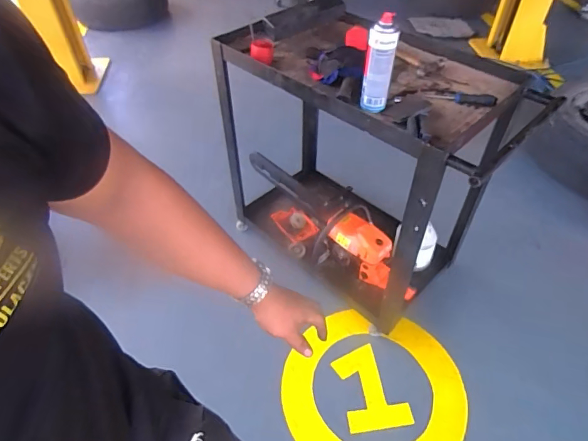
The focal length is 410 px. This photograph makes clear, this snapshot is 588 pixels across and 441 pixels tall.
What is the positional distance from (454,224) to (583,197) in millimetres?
697

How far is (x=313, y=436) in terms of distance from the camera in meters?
1.266

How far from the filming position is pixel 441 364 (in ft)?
4.630

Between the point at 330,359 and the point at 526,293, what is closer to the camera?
the point at 330,359

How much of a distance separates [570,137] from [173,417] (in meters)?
2.008

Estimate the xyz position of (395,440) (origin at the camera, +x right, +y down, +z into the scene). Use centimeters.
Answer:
(31.0, 67.4, 126.0)

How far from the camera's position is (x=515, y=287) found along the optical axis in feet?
5.539

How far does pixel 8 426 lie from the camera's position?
0.279 m

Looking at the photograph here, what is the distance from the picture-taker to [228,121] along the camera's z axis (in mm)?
1454

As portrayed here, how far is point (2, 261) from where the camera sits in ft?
0.696

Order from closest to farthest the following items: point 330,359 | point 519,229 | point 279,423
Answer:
1. point 279,423
2. point 330,359
3. point 519,229

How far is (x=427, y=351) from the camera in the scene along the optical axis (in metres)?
1.435

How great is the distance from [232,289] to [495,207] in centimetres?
162.5

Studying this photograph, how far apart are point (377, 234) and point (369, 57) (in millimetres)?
707

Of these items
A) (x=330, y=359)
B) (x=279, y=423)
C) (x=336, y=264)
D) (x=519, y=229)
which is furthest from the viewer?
(x=519, y=229)

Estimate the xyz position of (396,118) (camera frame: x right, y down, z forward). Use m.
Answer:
(0.244, -0.243, 0.983)

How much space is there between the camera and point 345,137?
6.152 ft

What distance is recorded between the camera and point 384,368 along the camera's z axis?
4.627ft

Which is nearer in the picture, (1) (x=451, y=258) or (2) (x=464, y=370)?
(2) (x=464, y=370)

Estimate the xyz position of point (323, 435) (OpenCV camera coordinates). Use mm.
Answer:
(92, 663, 1272)

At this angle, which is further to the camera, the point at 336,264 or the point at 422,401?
the point at 336,264

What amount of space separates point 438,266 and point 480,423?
1.849 feet

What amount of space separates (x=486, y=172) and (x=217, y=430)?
710mm
